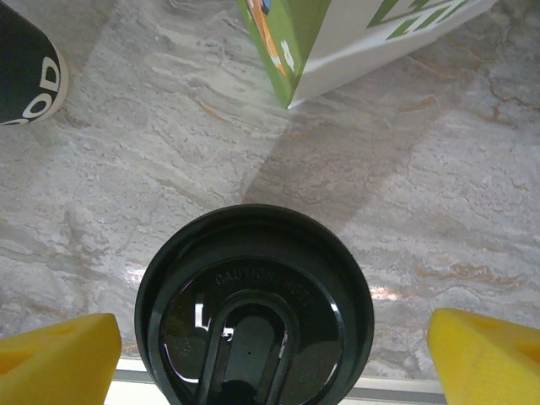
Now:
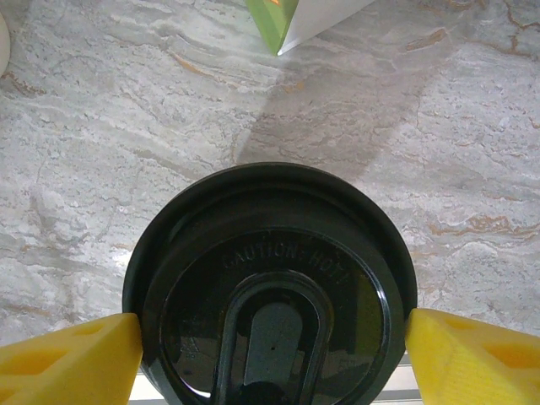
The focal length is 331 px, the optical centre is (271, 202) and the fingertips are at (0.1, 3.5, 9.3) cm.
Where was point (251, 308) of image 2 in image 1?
[235, 318]
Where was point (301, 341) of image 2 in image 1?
[272, 349]
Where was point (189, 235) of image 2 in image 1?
[193, 256]
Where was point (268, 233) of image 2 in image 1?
[254, 260]
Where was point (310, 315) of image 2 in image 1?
[281, 329]
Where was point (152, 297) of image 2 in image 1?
[158, 304]
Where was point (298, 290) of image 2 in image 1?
[272, 308]
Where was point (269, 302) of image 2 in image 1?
[249, 315]
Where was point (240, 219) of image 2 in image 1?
[233, 248]
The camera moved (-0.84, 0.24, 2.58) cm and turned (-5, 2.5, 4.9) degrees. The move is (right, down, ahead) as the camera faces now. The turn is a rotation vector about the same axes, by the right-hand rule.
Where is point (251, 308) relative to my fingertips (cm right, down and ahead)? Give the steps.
In image 1: (235, 318)
Lens distortion: small
With the camera's turn undone = (235, 318) rotated by (5, -2.5, -4.9) degrees = (230, 290)
Parallax in x = 230 - 251 = -21 px
Pixels from centre = 230 - 271 = -41 px
Depth = (focal length · move right - pixels from centre · move ahead) / parallax = (331 · (-0.84) - (-41) · 2.58) / (-21) = (-278.04 - (-105.78)) / (-21) = -172.26 / (-21) = 8.2 cm
Right of the camera = (x - centre x) · depth / focal length = (251 - 271) · 8.2 / 331 = -0.5 cm
Down from the camera = (y - centre y) · depth / focal length = (308 - 202) · 8.2 / 331 = 2.6 cm
From the fingertips = (right, down, depth) - fingertips = (-0.5, 2.6, 8.2) - (0.1, 3.5, 9.3) = (-0.6, -0.9, -1.1) cm
Between the fingers? maybe
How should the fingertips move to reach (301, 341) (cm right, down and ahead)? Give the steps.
In image 1: (272, 349)
Lens distortion: small
With the camera's turn undone = (272, 349) rotated by (5, -2.5, -4.9) degrees = (269, 316)
Parallax in x = 269 - 301 = -32 px
Pixels from centre = 269 - 271 = -2 px
Depth = (focal length · move right - pixels from centre · move ahead) / parallax = (331 · (-0.84) - (-2) · 2.58) / (-32) = (-278.04 - (-5.16)) / (-32) = -272.88 / (-32) = 8.5 cm
Right of the camera = (x - centre x) · depth / focal length = (301 - 271) · 8.5 / 331 = 0.8 cm
Down from the camera = (y - centre y) · depth / focal length = (341 - 202) · 8.5 / 331 = 3.6 cm
From the fingertips = (right, down, depth) - fingertips = (0.8, 3.6, 8.5) - (0.1, 3.5, 9.3) = (0.7, 0.1, -0.8) cm
Between the fingers? yes
